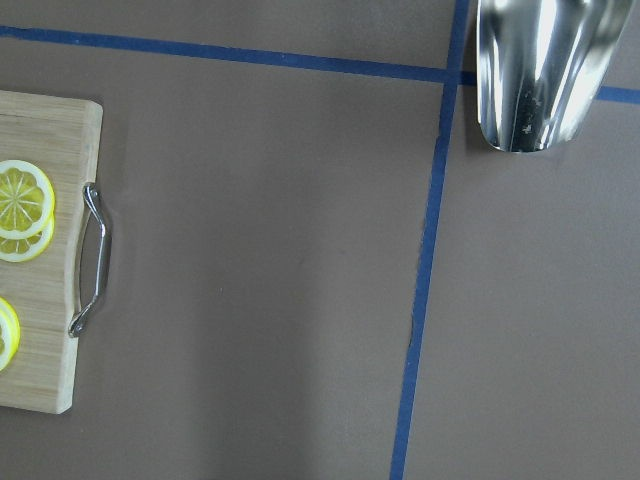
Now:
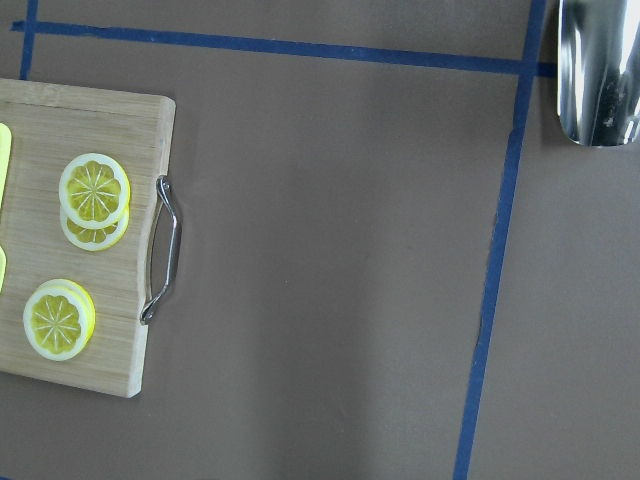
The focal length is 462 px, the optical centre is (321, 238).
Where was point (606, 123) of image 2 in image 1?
[525, 130]
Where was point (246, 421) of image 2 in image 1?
[182, 432]
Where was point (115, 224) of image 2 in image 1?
[39, 234]
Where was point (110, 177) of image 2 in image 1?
[32, 185]
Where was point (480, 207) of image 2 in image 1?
[410, 211]
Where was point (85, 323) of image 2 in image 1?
[9, 338]
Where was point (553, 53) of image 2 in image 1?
[473, 62]
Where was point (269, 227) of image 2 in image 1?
[202, 234]
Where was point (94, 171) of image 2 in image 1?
[15, 179]
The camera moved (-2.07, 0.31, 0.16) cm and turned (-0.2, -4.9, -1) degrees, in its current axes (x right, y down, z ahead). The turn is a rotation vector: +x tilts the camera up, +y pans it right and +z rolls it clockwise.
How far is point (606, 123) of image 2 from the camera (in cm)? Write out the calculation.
Match in image 1: (525, 130)
Lens distortion: small
With the camera's turn undone = (525, 130) rotated by (0.2, 4.9, 1) degrees = (576, 128)
Disparity in x = 576 - 606 = -30 px
Pixels from centre = 576 - 321 = 255 px
Depth = (focal length * move right - pixels from centre * move ahead) / disparity = (462 * (-2.07) - 255 * 0.16) / (-30) = (-956.34 - 40.8) / (-30) = -997.14 / (-30) = 33.2 cm
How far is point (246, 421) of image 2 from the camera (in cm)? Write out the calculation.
Match in image 1: (182, 432)
Lens distortion: small
With the camera's turn undone = (182, 432) rotated by (0.2, 4.9, 1) degrees = (221, 424)
Disparity in x = 221 - 246 = -25 px
Pixels from centre = 221 - 321 = -100 px
Depth = (focal length * move right - pixels from centre * move ahead) / disparity = (462 * (-2.07) - (-100) * 0.16) / (-25) = (-956.34 - (-16)) / (-25) = -940.34 / (-25) = 37.6 cm
